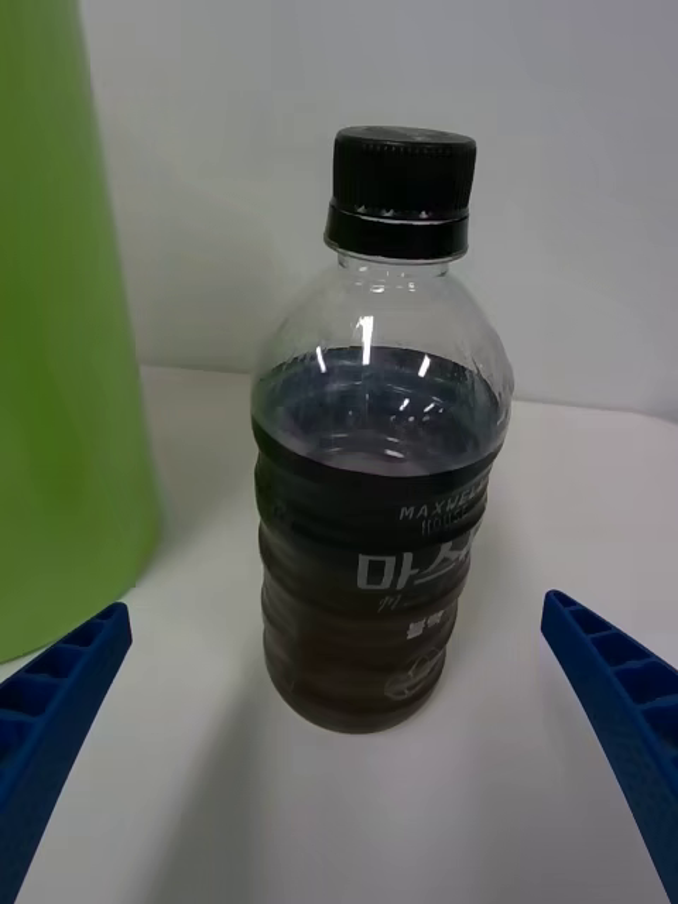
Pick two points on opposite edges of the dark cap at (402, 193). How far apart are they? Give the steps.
Physical size ≈ 3.0 cm
Opposite edges: (332, 187), (469, 200)
Size in the image = √((469 − 332)² + (200 − 187)²) = 138 px
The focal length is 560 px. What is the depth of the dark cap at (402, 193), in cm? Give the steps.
Distance from the camera = focal length × physical size / size in the image = 560 × 3.0 / 138 = 12.2 cm
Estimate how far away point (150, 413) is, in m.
0.373
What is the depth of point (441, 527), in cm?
14.1
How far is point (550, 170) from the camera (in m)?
0.323
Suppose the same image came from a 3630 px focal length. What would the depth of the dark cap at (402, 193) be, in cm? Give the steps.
Distance from the camera = focal length × physical size / size in the image = 3630 × 3.0 / 138 = 78.9 cm
